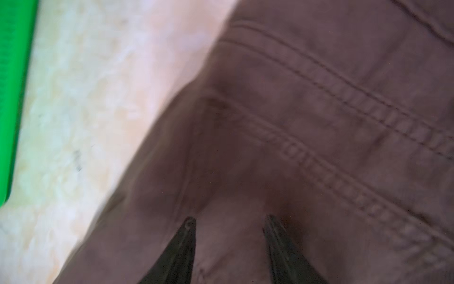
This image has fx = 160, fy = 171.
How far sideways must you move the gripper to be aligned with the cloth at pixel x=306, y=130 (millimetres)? From here, 47mm to the right.
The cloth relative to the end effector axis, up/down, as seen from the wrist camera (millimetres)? Just 49mm up.
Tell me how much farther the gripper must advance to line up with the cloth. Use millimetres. 28mm or so.
